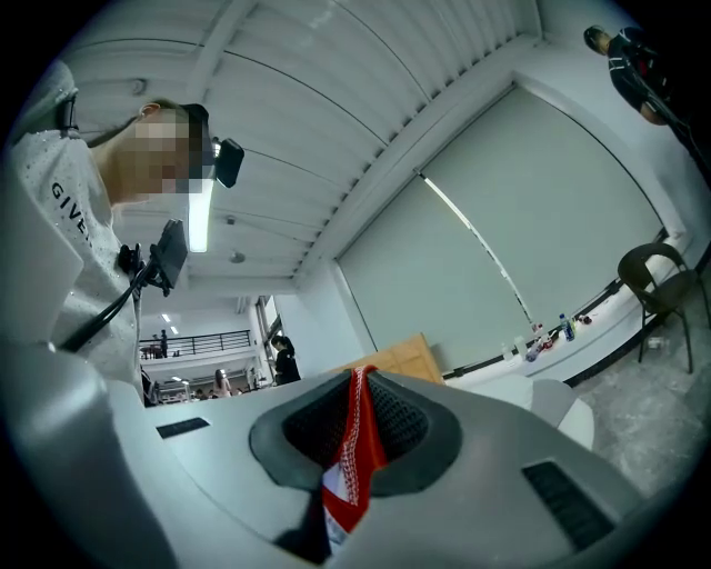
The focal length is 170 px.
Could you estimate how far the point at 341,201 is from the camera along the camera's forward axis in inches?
90.24

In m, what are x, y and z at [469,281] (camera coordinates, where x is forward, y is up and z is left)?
(1.503, 0.056, -1.116)

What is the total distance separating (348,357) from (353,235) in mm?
1887

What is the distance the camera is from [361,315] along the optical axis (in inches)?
99.10

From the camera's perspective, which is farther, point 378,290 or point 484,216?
point 378,290

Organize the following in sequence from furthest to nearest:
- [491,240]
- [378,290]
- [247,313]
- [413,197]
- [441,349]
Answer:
[247,313]
[378,290]
[413,197]
[441,349]
[491,240]

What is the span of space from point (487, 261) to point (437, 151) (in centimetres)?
145.2

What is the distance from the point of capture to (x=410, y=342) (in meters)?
1.690

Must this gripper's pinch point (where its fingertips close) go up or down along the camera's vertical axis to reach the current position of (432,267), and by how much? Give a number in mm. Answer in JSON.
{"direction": "up", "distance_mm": 277}

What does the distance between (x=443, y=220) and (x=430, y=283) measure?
0.725 m

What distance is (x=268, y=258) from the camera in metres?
2.652

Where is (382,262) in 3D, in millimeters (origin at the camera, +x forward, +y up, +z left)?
(2240, 333, -329)

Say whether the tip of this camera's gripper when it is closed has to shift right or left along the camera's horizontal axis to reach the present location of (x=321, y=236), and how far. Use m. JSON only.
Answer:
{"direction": "left", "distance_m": 0.607}

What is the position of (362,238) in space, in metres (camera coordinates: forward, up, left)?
(2.481, 0.745, -0.064)

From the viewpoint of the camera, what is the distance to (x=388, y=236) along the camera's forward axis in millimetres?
2167

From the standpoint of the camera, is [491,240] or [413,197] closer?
[491,240]

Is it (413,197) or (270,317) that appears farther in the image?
(270,317)

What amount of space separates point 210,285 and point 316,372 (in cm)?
254.0

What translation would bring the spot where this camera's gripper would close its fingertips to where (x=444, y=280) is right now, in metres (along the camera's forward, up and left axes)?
(1.569, 0.125, -0.935)

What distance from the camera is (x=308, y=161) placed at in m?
1.574

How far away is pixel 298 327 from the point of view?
350.0 centimetres

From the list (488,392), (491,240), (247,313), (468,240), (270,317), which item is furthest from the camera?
(247,313)

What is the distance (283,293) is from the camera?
329.1 centimetres

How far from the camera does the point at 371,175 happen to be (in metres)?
1.935

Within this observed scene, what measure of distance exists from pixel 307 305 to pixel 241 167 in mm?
2502

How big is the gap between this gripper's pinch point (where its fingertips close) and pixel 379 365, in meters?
2.074

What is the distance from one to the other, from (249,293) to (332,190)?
7.581ft
